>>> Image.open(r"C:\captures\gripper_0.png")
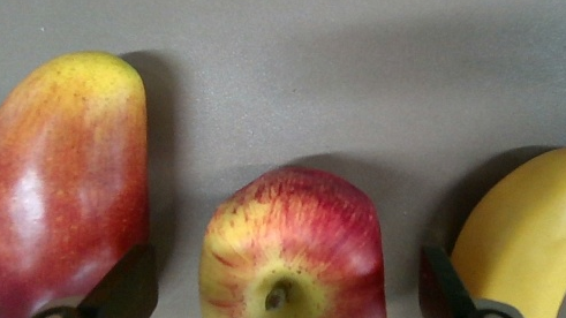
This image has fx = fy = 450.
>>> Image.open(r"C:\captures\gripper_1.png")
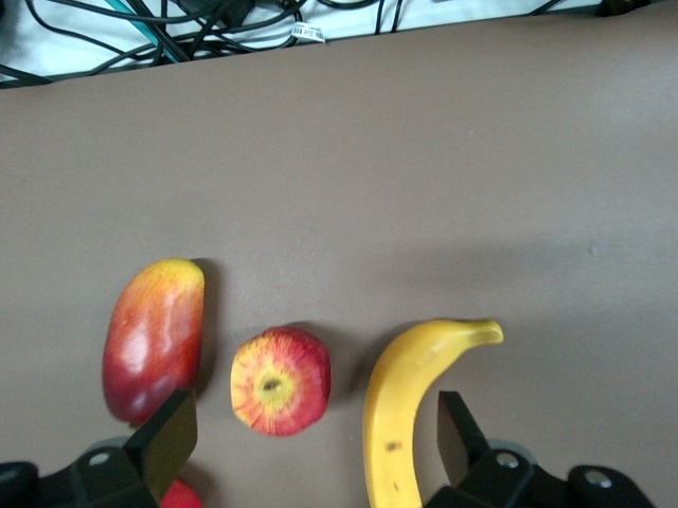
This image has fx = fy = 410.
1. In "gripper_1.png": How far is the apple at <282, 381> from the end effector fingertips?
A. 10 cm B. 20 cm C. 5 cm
A
